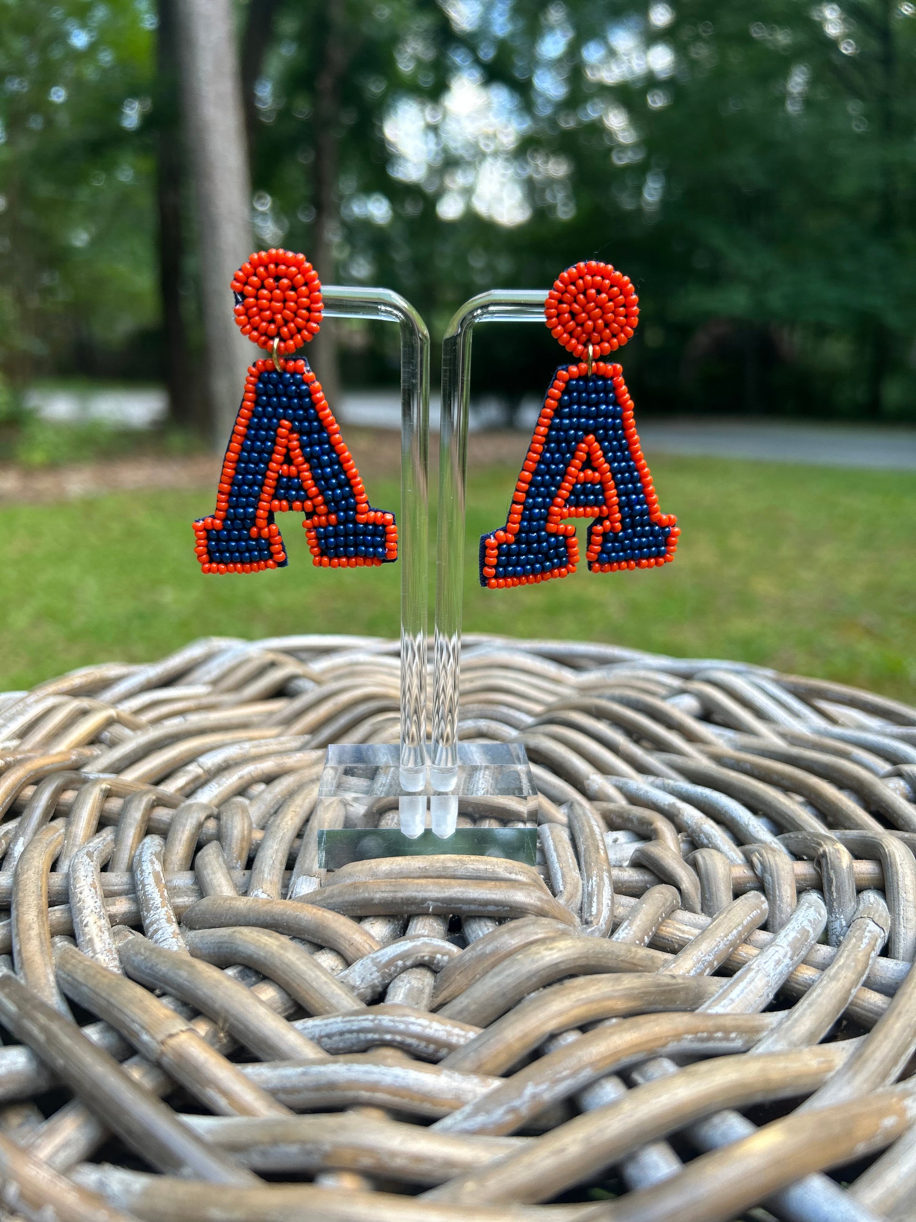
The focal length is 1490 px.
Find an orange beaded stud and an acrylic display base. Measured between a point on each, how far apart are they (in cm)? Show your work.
Orange beaded stud: at (277, 300), depth ≈ 29.7 cm
Acrylic display base: at (424, 809), depth ≈ 30.4 cm
Difference in the image plane ≈ 10.7 cm
Depth difference = 30.4 - 29.7 = 0.7 cm
Total distance = √(difference in the image plane² + depth difference²) = √(10.7² + 0.7²) = 10.7 cm
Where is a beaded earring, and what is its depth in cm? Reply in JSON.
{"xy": [582, 451], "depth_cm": 31.1}
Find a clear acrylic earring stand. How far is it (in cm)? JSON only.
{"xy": [458, 767], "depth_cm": 32.2}
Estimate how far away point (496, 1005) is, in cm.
24.4
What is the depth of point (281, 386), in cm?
30.4
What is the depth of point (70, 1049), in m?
0.23
